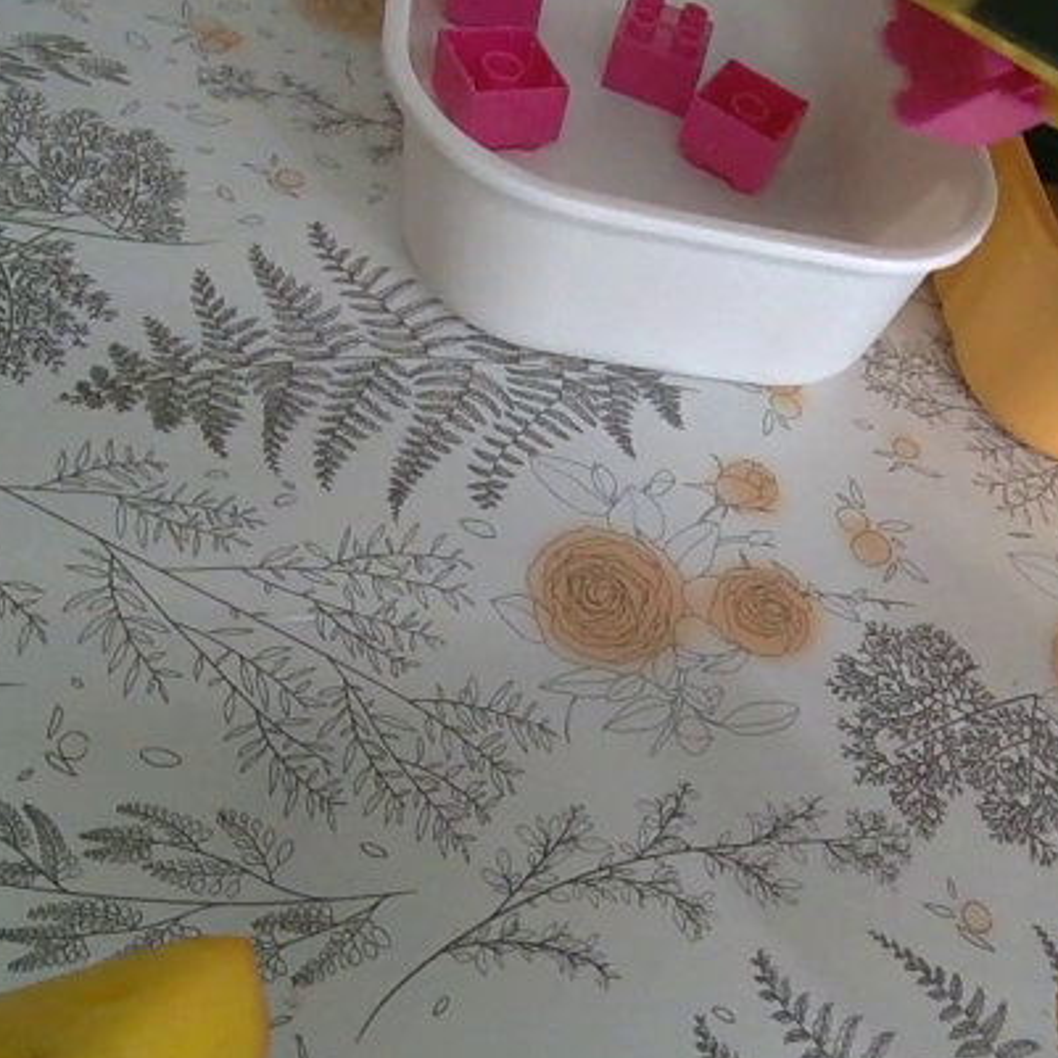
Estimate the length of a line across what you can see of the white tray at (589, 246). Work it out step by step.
True span ≈ 15.5 cm
Edges: (404, 175), (990, 175)
Span in the image = 990 - 404 = 586 px
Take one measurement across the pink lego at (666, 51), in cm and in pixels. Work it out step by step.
True span ≈ 3.0 cm
Edges: (617, 35), (702, 63)
Span in the image = sqrt((702 - 617)^2 + (63 - 35)^2) = 89 px
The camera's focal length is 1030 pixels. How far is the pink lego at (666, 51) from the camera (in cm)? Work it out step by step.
Distance = focal length * true span / span in the image = 1030 * 3.0 / 89 = 34.7 cm
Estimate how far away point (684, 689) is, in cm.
24.9
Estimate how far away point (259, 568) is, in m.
0.236
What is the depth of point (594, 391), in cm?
29.0
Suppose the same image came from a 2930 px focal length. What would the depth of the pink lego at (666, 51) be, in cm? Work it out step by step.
Distance = focal length * true span / span in the image = 2930 * 3.0 / 89 = 98.8 cm
